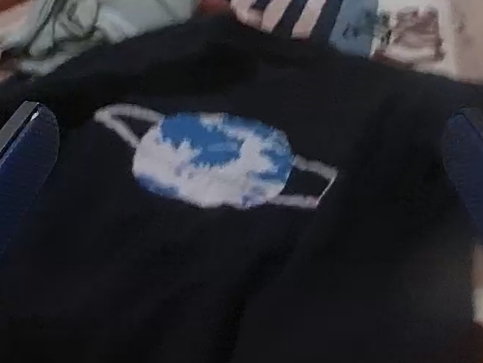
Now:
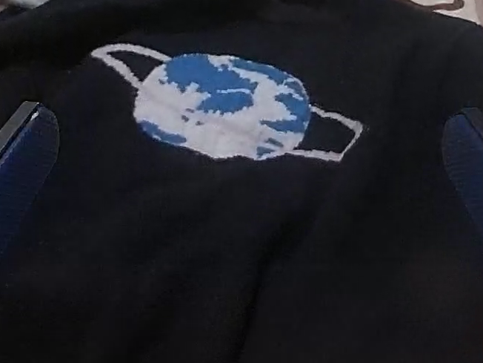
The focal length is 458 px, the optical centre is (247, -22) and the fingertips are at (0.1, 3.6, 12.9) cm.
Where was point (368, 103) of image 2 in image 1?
[344, 154]
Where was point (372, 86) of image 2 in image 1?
[348, 138]
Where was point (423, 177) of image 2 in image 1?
[393, 216]
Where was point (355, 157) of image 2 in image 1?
[330, 202]
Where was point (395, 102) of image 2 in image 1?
[369, 151]
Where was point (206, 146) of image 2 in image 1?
[196, 196]
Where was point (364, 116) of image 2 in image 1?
[341, 164]
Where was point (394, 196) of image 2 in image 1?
[365, 234]
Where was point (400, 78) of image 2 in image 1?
[374, 130]
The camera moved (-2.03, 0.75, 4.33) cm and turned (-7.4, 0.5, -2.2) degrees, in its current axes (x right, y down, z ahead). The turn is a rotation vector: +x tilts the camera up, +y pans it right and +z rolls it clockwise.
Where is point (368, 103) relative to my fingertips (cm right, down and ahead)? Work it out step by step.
Match in image 1: (344, 154)
Lens distortion: noticeable, but triangulation still works here
Without the rotation = (344, 154) rotated by (7.4, -0.5, 2.2) degrees = (331, 92)
Parallax in x = 331 - 368 = -37 px
Pixels from centre = 331 - 247 = 84 px
Depth = (focal length · move right - pixels from centre · move ahead) / parallax = (458 · (-2.03) - 84 · 4.33) / (-37) = (-929.74 - 363.72) / (-37) = -1293.46 / (-37) = 35.0 cm
Right of the camera ≈ 9.7 cm
Down from the camera ≈ 10.0 cm
Offset = (right, down, depth) - fingertips = (9.7, 10.0, 35.0) - (0.1, 3.6, 12.9) = (9.6, 6.4, 22.1) cm
Between the fingers? no
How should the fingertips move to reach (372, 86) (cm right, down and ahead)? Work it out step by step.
Match in image 1: (348, 138)
Lens distortion: noticeable, but triangulation still works here
Without the rotation = (348, 138) rotated by (7.4, -0.5, 2.2) degrees = (335, 77)
Parallax in x = 335 - 372 = -37 px
Pixels from centre = 335 - 247 = 88 px
Depth = (focal length · move right - pixels from centre · move ahead) / parallax = (458 · (-2.03) - 88 · 4.33) / (-37) = (-929.74 - 381.04) / (-37) = -1310.78 / (-37) = 35.4 cm
Right of the camera ≈ 10.1 cm
Down from the camera ≈ 8.7 cm
Offset = (right, down, depth) - fingertips = (10.1, 8.7, 35.4) - (0.1, 3.6, 12.9) = (10.0, 5.1, 22.5) cm
Between the fingers? no
